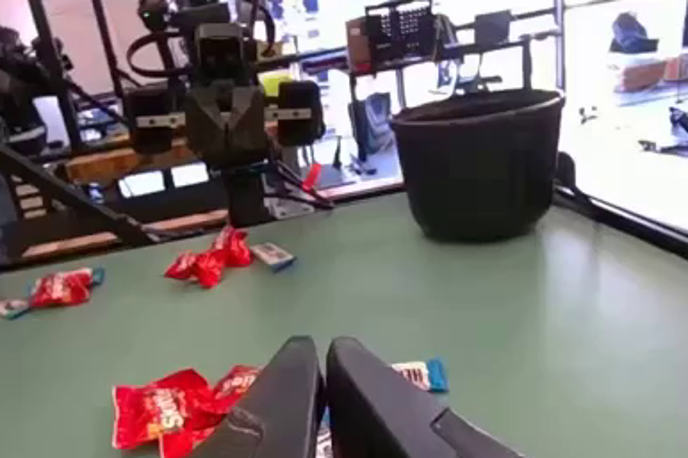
**Question:** How far up or down in the gripper frame must the TCP shift to be aligned with the red packet at pixel [161, 407]?
**Answer:** 177 mm down

**Question:** The gripper needs to line up with the red packet at pixel [161, 407]; what side-to-side move does that take?
**Answer:** 93 mm to the left

**Question:** Question for the scene: gripper goes 150 mm ahead in its facing direction — is the red packet at pixel [161, 407] still beyond it? Reply YES or NO.
**Answer:** YES

